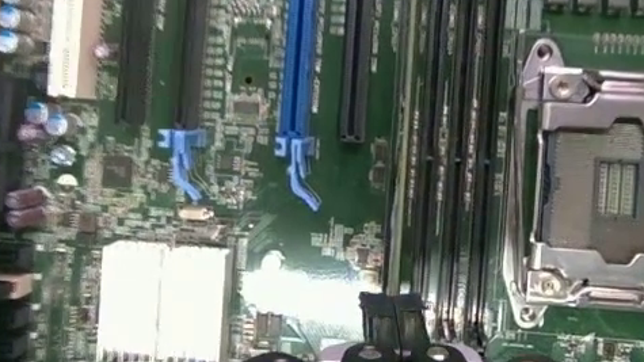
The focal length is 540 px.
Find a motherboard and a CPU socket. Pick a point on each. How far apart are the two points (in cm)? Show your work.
Motherboard: at (411, 35), depth: about 19.3 cm
CPU socket: at (618, 209), depth: about 18.7 cm
Gap in the image plane: about 9.5 cm
Depth gap = 19.3 - 18.7 = 0.6 cm
Straight-line distance = sqrt(gap in the image plane^2 + depth gap^2) = sqrt(9.5^2 + 0.6^2) = 9.5 cm
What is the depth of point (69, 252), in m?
0.200
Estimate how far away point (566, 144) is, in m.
0.188
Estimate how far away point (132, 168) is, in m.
0.198
